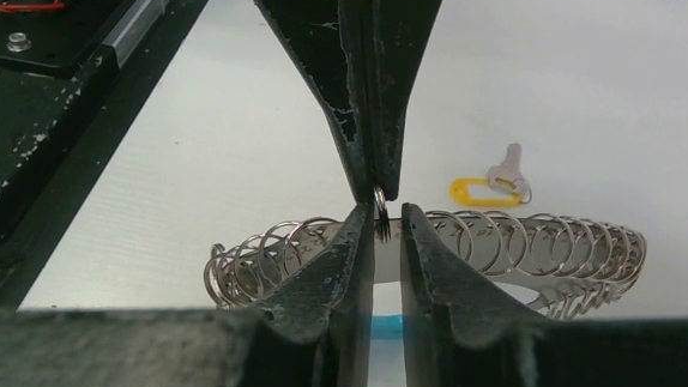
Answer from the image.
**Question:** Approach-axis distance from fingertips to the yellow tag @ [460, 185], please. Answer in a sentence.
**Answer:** In the pointing direction, the distance still to close between the jaws and the yellow tag @ [460, 185] is 118 millimeters.

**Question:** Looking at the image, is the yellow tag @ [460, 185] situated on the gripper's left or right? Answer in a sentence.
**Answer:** To reach the yellow tag @ [460, 185], the hand has to go right.

